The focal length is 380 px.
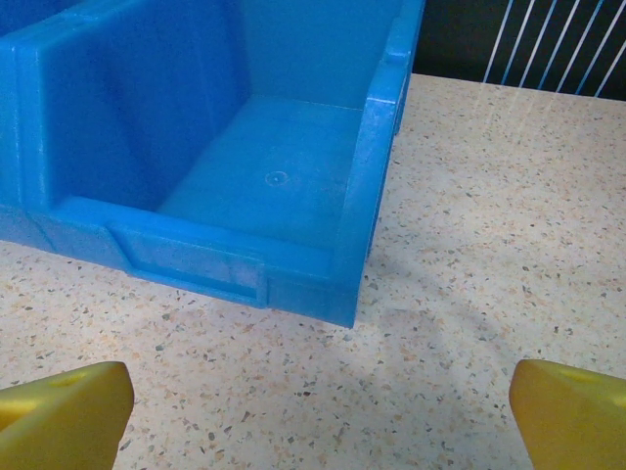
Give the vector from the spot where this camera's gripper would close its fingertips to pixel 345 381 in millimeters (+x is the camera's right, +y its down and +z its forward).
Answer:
(13, 31, 82)

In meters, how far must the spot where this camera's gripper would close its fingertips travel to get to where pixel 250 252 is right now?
0.07

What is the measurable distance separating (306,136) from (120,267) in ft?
0.57

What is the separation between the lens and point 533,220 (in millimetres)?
249

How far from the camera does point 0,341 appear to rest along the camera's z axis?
18.6 centimetres

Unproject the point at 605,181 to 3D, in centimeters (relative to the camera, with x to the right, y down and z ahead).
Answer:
(21.4, -4.2, 27.8)

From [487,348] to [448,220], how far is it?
0.09 m

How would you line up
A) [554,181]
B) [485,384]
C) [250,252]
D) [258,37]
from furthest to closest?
1. [258,37]
2. [554,181]
3. [485,384]
4. [250,252]

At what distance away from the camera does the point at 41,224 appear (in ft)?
0.57

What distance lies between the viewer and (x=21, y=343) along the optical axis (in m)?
0.19

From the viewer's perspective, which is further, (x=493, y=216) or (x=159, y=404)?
(x=493, y=216)

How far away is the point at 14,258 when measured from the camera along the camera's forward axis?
0.22m

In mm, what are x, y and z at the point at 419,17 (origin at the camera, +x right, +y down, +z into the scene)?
(52, -110, 189)

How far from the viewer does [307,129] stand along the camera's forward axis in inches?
12.12

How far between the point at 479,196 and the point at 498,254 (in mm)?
53

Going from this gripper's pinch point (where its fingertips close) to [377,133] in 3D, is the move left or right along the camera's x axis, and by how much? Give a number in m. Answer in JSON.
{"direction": "right", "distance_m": 0.020}

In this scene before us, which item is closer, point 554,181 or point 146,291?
point 146,291

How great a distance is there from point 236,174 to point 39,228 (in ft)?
0.41

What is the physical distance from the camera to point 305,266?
0.15m

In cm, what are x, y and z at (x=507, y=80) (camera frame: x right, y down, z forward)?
(20.4, -16.7, 40.2)

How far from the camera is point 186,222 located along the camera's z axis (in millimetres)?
164

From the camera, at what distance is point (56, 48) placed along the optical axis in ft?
0.51

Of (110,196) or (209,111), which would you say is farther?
(209,111)

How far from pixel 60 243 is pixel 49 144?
0.158ft

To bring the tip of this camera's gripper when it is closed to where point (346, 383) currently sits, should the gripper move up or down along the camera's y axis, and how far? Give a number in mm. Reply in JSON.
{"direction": "down", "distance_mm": 31}

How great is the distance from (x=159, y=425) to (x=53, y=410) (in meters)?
0.11

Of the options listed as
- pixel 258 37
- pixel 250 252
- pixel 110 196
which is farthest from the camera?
pixel 258 37
